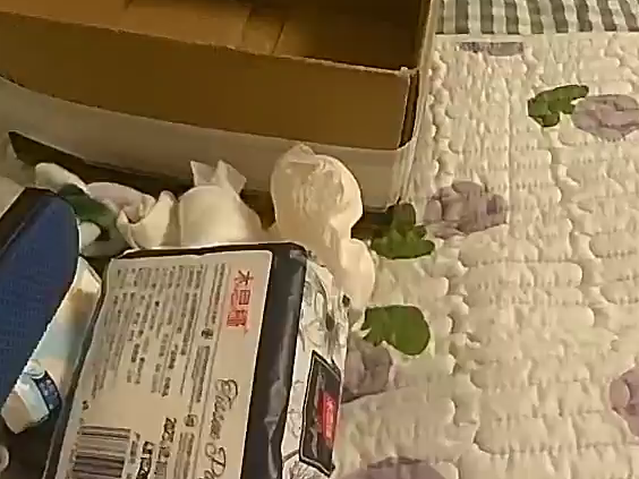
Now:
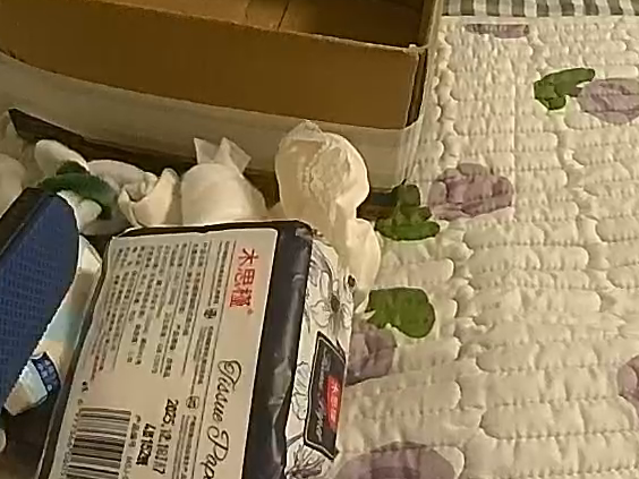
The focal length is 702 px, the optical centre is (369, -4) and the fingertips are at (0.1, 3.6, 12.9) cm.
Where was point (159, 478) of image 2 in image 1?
out of view
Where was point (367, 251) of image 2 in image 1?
[362, 271]
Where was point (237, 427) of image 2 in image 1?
[233, 444]
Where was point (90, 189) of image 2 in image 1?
[89, 211]
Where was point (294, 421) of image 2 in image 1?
[289, 438]
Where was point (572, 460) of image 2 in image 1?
[565, 474]
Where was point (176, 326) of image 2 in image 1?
[174, 346]
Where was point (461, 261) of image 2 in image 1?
[456, 278]
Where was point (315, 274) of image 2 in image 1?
[309, 294]
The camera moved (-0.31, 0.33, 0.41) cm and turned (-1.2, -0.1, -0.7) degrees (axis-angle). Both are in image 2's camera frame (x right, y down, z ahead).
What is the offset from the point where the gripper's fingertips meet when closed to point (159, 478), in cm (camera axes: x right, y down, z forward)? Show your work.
Match in image 1: out of view, so can't triangulate
Depth: about 14.9 cm
Right of the camera: about -5.6 cm
Down from the camera: about 12.9 cm
Offset = (right, down, depth) - fingertips = (-5.6, 12.9, 14.9) - (0.1, 3.6, 12.9) = (-5.7, 9.3, 2.0) cm
If I closed now, would that point be between the fingertips? no
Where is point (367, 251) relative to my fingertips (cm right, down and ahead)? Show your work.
Match in image 1: (362, 271)
Lens distortion: too large to triangulate
Depth: about 25.4 cm
Right of the camera: about -0.1 cm
Down from the camera: about 9.7 cm
Offset = (right, down, depth) - fingertips = (-0.1, 9.7, 25.4) - (0.1, 3.6, 12.9) = (-0.2, 6.1, 12.5) cm
If I closed now, would that point be between the fingertips? no
